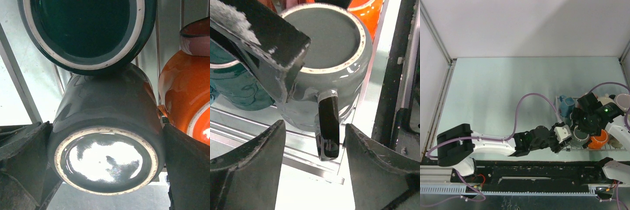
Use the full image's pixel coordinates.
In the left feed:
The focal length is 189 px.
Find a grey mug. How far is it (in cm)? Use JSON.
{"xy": [108, 127], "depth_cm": 10.4}
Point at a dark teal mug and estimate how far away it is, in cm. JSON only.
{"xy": [84, 26], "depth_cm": 10.9}
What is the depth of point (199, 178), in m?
0.09
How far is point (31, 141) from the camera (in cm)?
10.3
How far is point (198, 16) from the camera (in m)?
0.21
